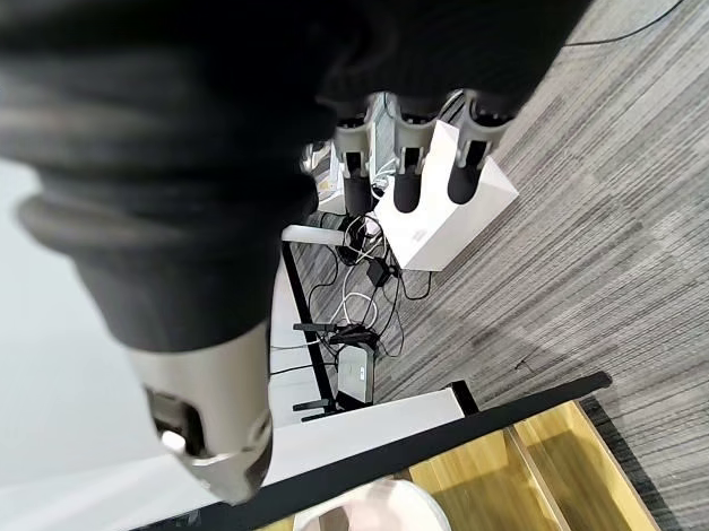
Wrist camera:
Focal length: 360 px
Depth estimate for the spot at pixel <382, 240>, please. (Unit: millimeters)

~1064 millimeters

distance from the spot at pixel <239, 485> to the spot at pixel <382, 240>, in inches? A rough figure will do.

~39 inches

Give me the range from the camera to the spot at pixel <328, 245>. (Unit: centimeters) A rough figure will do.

~134 centimeters

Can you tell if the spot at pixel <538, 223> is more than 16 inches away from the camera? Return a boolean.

True

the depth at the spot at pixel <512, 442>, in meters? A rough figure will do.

~0.43 meters

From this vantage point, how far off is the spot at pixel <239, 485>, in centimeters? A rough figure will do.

~8 centimeters

